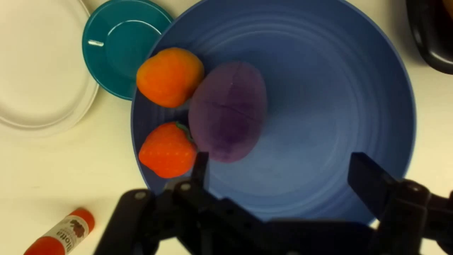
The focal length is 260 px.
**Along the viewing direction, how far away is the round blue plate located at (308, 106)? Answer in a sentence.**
The range from the camera to the round blue plate located at (308, 106) is 25.6 centimeters.

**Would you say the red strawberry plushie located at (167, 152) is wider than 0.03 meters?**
yes

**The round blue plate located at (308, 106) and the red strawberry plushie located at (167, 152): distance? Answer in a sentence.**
In the real scene, the round blue plate located at (308, 106) and the red strawberry plushie located at (167, 152) are separated by 14.2 centimeters, point to point.

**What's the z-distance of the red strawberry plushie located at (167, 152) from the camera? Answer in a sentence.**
The red strawberry plushie located at (167, 152) has a depth from the camera of 23.3 centimeters.

